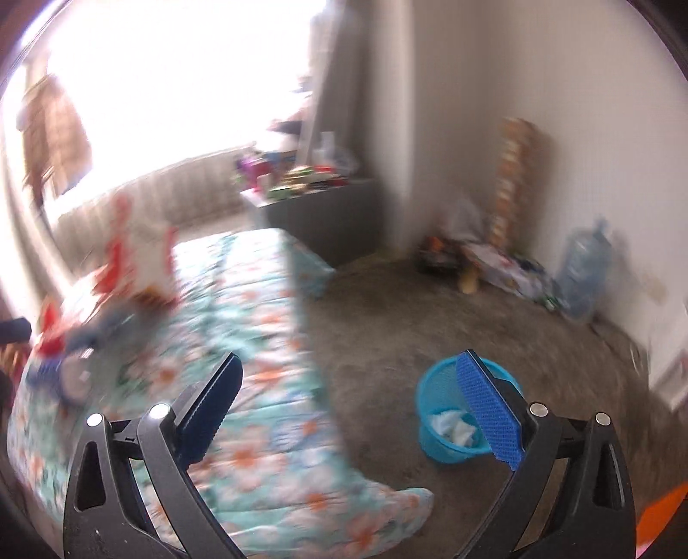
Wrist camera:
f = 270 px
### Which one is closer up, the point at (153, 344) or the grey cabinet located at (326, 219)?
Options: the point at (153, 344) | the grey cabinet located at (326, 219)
the point at (153, 344)

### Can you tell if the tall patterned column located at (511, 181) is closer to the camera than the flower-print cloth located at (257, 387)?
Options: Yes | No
No

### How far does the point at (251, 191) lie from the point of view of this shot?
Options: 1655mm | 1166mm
1166mm

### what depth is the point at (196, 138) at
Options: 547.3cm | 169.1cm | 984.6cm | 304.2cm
169.1cm

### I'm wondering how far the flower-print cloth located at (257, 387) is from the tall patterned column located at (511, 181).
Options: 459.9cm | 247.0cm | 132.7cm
132.7cm

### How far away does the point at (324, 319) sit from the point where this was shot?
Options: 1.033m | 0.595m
1.033m

